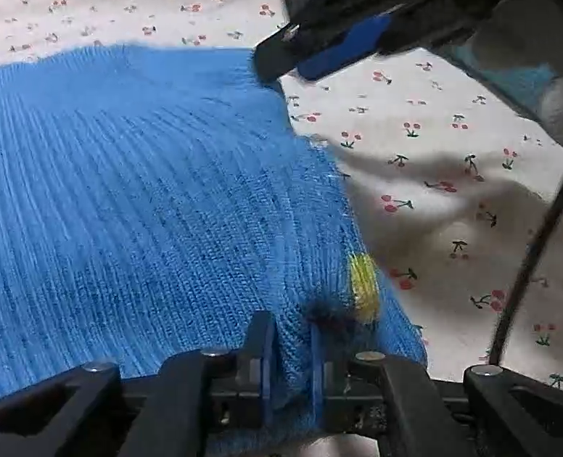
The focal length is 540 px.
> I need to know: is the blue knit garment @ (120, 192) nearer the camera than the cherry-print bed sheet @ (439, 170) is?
yes
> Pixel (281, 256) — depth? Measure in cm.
17.1 centimetres
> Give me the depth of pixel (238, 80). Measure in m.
0.254 metres
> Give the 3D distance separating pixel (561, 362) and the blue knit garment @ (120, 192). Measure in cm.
19.5 centimetres
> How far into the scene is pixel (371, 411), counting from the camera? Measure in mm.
99 millimetres
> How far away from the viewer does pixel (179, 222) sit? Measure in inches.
7.0 inches
